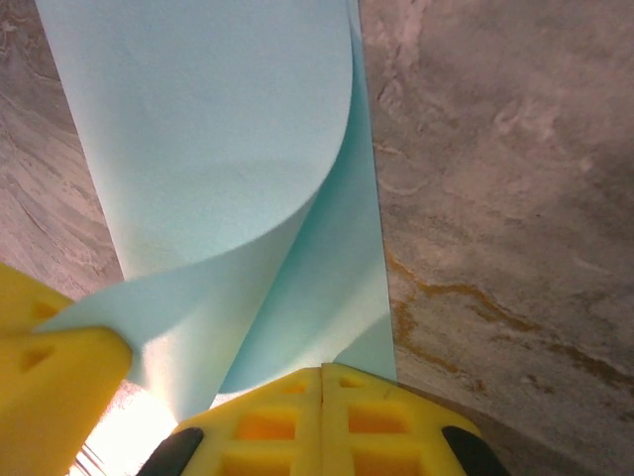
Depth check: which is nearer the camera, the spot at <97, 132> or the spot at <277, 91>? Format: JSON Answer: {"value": "spot at <277, 91>"}
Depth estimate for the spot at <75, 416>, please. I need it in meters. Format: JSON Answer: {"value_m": 0.080}
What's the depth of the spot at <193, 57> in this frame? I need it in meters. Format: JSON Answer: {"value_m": 0.085}
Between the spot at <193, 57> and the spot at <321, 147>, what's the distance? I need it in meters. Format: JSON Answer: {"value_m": 0.038}
